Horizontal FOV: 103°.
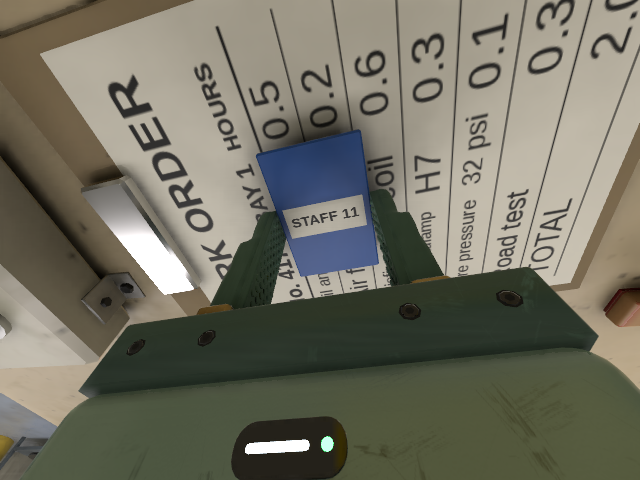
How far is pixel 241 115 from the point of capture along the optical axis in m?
0.13

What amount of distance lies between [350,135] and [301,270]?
0.09m

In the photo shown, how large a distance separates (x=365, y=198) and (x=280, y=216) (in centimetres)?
5.0

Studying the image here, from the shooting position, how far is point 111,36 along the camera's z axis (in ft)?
0.38

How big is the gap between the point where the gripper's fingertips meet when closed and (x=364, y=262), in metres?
0.04

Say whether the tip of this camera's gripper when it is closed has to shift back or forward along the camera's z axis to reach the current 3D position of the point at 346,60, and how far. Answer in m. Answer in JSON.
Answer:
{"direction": "back", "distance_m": 0.033}

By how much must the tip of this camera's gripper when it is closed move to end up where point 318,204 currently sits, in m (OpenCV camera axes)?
(-0.004, -0.006, -0.008)

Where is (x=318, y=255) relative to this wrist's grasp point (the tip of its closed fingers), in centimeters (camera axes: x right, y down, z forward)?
(-0.4, 2.4, 1.3)

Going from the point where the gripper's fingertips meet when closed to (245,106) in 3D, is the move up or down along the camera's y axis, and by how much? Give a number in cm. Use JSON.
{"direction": "up", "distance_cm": 5.3}

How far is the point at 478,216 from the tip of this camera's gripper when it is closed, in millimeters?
99

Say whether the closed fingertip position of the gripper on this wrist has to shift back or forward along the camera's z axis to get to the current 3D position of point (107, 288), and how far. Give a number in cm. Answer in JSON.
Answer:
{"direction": "forward", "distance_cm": 4.8}

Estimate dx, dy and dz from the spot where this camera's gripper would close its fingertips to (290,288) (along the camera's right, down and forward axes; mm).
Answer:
(-27, 53, 51)

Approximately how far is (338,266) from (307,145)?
8.0cm

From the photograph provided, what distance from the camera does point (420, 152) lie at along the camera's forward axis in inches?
5.58

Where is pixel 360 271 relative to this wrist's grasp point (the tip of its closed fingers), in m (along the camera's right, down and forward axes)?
(0.027, 0.038, 0.040)

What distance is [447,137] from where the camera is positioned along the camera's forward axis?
0.449 ft

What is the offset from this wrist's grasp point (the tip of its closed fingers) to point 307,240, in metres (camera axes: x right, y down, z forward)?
(-0.011, 0.015, 0.007)

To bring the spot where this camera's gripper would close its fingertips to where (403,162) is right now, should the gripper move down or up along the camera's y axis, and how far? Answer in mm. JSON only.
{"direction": "up", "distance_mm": 29}

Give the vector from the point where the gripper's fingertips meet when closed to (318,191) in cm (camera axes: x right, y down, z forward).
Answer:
(-0.4, -1.2, -1.2)

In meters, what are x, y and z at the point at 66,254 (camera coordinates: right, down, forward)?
(-0.172, 0.010, 0.174)
